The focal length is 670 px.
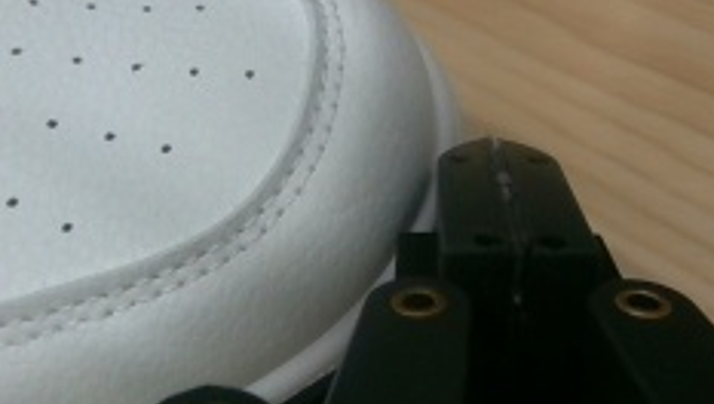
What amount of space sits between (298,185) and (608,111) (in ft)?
0.30

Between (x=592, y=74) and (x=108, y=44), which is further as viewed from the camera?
(x=592, y=74)

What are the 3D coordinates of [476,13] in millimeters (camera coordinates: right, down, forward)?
(31, -49, 168)

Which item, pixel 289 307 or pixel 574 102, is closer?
pixel 289 307

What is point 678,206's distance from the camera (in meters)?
0.14

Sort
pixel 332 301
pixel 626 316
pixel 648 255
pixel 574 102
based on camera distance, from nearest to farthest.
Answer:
pixel 626 316 < pixel 332 301 < pixel 648 255 < pixel 574 102

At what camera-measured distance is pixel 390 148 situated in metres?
0.09

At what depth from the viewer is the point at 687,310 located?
67mm

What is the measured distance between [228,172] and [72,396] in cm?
3.1

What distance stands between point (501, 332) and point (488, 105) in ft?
0.29

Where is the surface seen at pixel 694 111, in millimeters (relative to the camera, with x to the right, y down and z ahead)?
(78, -21, 146)

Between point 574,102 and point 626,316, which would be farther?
point 574,102

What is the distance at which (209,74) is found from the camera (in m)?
0.10

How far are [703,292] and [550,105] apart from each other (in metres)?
0.05

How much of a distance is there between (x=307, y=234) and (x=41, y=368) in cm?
3.3

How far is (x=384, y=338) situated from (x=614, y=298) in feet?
0.08

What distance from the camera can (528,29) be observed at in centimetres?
16.4

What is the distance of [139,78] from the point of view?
9.7 centimetres

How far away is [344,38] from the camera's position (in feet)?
0.32

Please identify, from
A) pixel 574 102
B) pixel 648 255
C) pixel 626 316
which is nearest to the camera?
pixel 626 316

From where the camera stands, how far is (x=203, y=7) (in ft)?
0.33

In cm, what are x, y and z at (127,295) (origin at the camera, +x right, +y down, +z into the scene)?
(-2.6, 1.1, 8.0)

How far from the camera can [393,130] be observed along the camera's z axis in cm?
9.5
